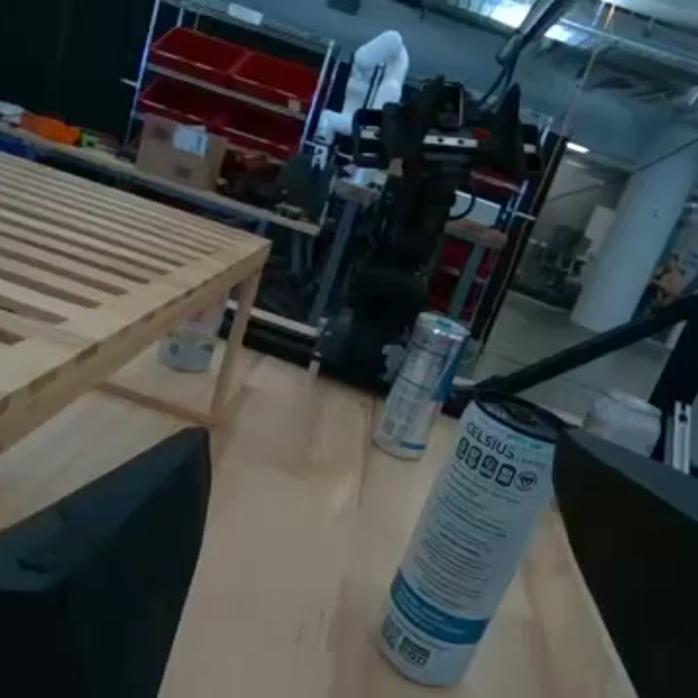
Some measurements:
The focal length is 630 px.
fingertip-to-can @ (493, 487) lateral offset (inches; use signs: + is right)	2.5
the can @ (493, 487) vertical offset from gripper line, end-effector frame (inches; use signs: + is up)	-4.3
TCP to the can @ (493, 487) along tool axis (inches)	6.6
